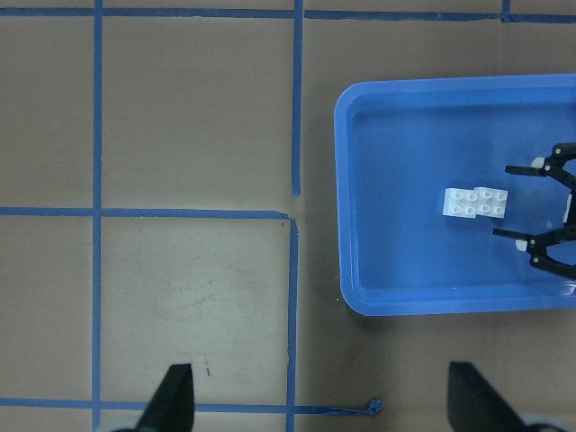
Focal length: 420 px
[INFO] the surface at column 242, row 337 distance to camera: 20.1 inches
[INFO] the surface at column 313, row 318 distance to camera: 20.0 inches
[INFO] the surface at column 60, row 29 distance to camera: 19.7 inches
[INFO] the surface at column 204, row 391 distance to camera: 20.2 inches
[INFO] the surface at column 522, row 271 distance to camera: 19.8 inches
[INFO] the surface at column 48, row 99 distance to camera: 19.8 inches
